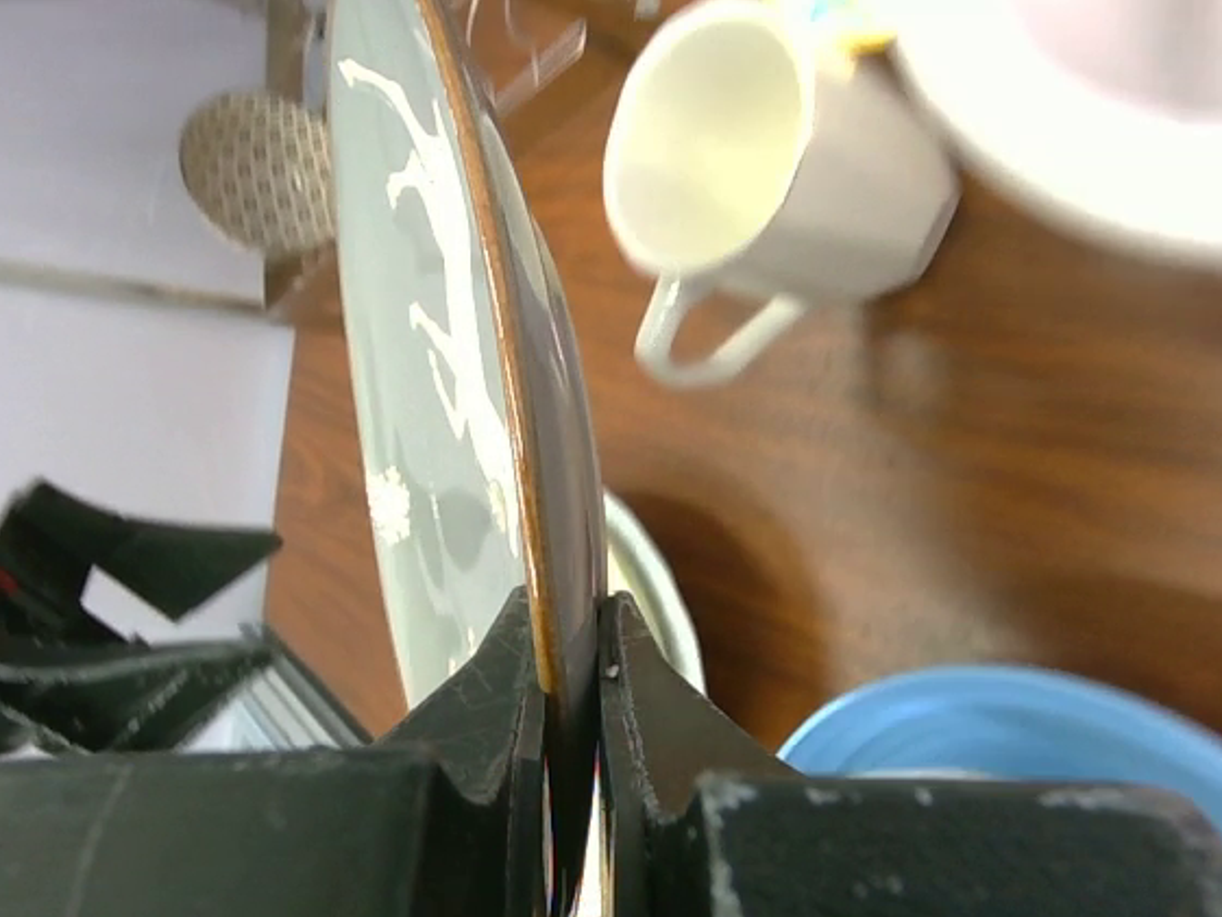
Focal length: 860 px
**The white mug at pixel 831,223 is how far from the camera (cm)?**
25.4 cm

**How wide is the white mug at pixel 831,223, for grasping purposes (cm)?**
10.1 cm

